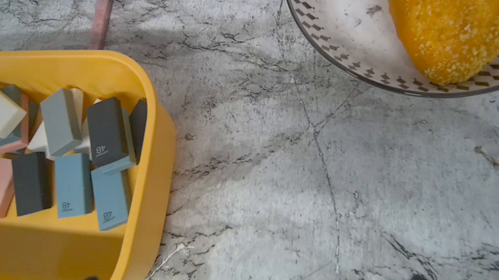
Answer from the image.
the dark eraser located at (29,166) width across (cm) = 3
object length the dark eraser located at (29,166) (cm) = 4
